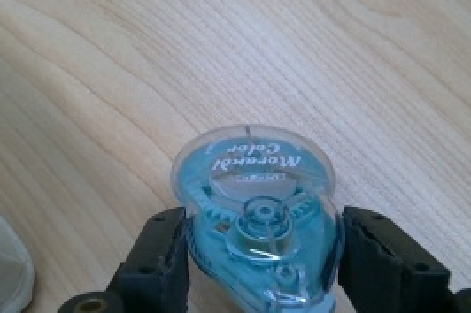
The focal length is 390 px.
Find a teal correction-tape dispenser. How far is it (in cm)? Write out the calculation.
Pixel: (252, 170)
Endpoints: (204, 271), (343, 235)
Apparent size = sqrt((343 - 204)^2 + (271 - 235)^2) = 144 px
True size ≈ 3.4 cm
Distance from the camera = focal length * true size / apparent size = 390 * 3.4 / 144 = 9.2 cm
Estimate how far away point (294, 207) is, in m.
0.091
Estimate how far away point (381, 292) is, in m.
0.078
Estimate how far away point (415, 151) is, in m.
0.149
